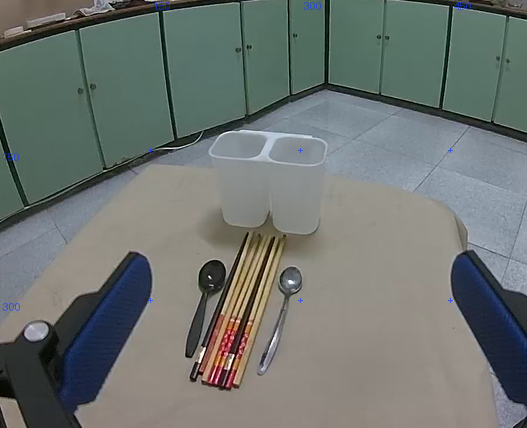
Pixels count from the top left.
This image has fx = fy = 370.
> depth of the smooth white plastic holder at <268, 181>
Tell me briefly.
That's 1.6 feet.
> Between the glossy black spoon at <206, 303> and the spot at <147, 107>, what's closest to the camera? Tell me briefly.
Pretty sure it's the glossy black spoon at <206, 303>.
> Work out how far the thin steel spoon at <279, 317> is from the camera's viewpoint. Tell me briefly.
1.3 feet or so.
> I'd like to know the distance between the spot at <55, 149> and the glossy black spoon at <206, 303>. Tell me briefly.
Around 4.5 feet, point to point.
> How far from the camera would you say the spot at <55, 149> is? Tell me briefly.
Somewhere near 4.7 feet.
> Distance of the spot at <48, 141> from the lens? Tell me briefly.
4.5 feet or so.
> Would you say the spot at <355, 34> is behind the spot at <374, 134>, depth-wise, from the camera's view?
Yes
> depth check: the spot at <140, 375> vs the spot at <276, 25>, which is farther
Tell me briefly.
It would be the spot at <276, 25>.
